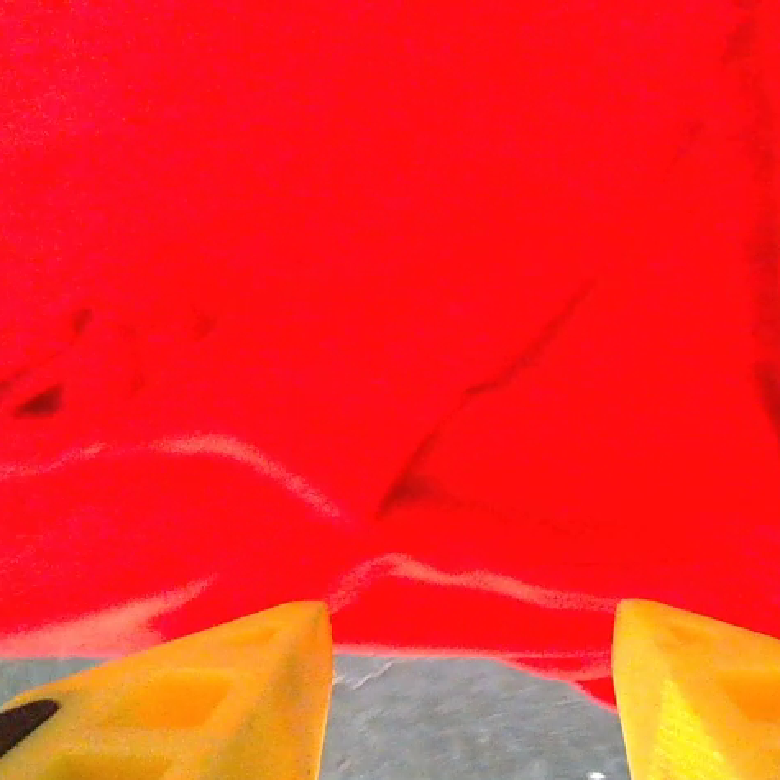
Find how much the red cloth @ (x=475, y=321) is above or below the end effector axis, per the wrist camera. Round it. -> That's 1 cm up, gripper frame.
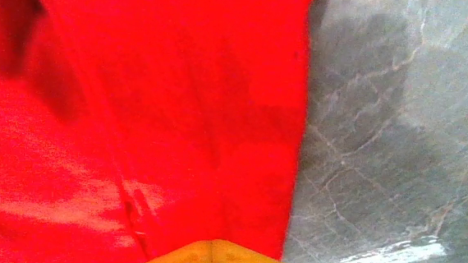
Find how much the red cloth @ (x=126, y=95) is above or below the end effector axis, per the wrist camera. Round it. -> That's 4 cm up, gripper frame.
